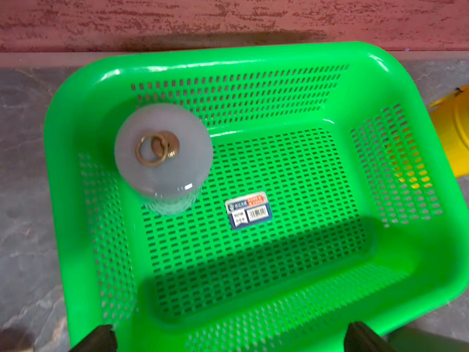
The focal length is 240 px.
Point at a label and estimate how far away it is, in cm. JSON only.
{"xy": [248, 208], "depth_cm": 29.7}
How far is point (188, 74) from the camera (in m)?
0.223
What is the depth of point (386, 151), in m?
0.303
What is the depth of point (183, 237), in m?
0.274
